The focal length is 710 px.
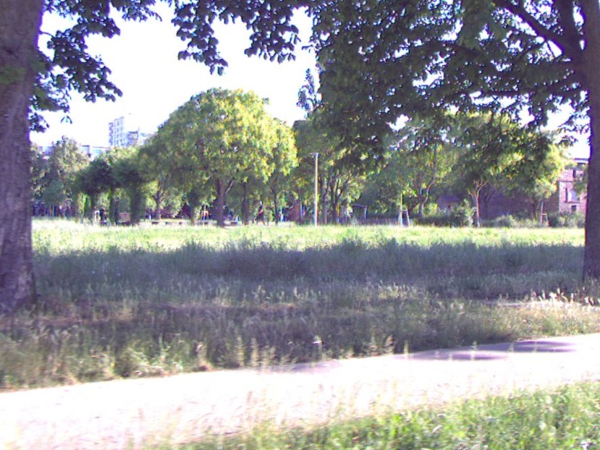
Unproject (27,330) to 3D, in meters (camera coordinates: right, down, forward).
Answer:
(-2.45, 0.91, 6.32)

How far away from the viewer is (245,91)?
4122cm

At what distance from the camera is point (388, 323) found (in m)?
7.64

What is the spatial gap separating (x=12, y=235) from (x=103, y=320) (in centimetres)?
124

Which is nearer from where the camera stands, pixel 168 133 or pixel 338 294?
pixel 338 294

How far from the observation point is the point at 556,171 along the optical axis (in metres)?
70.4

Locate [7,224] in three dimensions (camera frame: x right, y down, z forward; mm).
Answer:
(-2943, 0, 7044)

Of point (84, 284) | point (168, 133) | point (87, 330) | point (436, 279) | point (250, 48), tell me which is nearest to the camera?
point (87, 330)

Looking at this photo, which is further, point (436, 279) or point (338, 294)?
point (436, 279)

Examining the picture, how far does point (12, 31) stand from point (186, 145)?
32189mm

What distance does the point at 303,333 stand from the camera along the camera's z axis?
7.44 m

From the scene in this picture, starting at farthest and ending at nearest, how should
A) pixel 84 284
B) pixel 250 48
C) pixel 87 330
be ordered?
pixel 250 48, pixel 84 284, pixel 87 330

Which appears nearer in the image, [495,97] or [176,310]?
[176,310]

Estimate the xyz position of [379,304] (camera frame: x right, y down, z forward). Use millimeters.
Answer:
(990, 963, 9068)

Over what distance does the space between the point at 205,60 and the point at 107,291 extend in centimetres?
343

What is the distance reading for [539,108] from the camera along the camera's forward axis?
16.6 metres

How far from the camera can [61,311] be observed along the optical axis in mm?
7299

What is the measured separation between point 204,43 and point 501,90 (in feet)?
23.0

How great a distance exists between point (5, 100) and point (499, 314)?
19.8ft

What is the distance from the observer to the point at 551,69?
1172cm

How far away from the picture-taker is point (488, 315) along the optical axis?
27.7 ft

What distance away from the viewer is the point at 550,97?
14449mm

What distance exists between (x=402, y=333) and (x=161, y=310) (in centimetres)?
258
